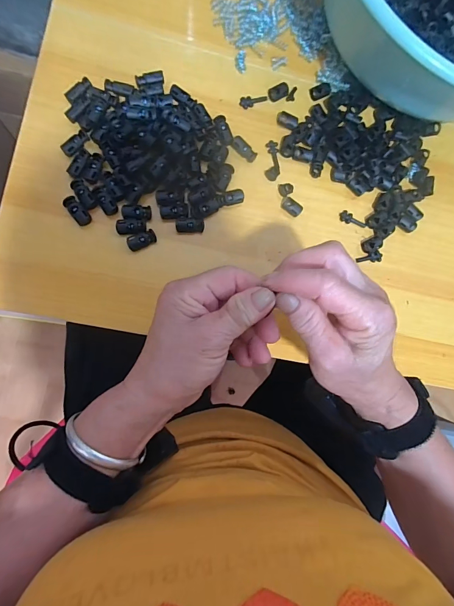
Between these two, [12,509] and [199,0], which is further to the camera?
[199,0]

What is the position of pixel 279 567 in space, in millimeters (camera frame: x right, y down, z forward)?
(26, 133, 168)

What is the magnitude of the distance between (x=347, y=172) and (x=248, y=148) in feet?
0.355

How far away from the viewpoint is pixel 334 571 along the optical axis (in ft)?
0.549

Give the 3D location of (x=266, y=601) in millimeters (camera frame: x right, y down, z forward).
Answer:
(18, 133, 149)

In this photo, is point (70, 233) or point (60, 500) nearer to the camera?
point (60, 500)

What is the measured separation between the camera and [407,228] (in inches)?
14.64

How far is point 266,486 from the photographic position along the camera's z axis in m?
0.248

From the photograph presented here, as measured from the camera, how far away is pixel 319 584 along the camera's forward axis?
15.9cm

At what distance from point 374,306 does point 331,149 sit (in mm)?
224

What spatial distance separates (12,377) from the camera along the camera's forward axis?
0.766m

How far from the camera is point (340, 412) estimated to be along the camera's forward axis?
0.292 meters

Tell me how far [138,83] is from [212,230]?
16.1cm

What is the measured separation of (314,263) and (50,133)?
0.896 feet

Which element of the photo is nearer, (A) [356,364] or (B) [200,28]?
(A) [356,364]

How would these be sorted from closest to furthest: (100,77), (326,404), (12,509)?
1. (12,509)
2. (326,404)
3. (100,77)

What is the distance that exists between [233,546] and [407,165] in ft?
1.301

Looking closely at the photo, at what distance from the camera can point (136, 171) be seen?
318 mm

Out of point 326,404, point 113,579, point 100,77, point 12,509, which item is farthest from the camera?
point 100,77

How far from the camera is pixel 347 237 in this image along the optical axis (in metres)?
0.367

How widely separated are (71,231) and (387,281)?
0.326 m

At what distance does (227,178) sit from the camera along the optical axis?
343 mm

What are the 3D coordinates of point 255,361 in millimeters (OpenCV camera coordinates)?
(22, 45, 259)
